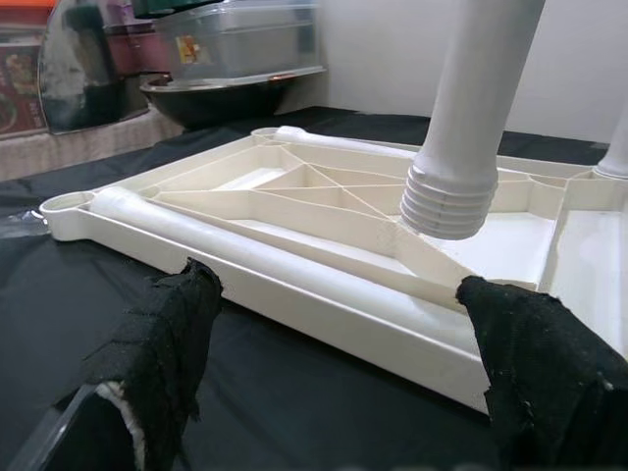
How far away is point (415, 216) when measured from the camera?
0.650 ft

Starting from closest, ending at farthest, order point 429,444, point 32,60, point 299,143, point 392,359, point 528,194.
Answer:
point 429,444
point 392,359
point 528,194
point 299,143
point 32,60

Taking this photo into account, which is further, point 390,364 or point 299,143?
point 299,143

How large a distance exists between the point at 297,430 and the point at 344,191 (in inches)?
9.80

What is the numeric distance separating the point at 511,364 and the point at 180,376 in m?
0.065

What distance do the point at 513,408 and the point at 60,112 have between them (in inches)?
41.65

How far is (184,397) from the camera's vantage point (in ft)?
0.258

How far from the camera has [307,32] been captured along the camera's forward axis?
2.795 ft

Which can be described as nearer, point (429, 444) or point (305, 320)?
point (429, 444)

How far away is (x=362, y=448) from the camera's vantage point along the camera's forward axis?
18.0cm

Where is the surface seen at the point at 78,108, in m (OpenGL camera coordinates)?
(-0.543, 0.289, -0.903)

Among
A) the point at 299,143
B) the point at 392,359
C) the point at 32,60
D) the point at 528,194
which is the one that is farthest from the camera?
the point at 32,60

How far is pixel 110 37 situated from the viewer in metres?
0.946

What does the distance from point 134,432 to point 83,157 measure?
102.3 cm

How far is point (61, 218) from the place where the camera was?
397 millimetres

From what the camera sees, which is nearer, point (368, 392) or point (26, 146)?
point (368, 392)

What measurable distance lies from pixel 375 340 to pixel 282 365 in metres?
0.055

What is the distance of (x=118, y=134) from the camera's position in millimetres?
949

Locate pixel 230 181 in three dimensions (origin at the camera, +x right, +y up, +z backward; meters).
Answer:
(-0.113, 0.070, -0.515)

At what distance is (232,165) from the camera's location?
0.523 metres

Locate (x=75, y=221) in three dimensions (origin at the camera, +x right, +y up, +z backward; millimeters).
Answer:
(-243, 14, -398)

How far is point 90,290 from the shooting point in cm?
31.3

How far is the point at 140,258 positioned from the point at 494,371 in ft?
1.082
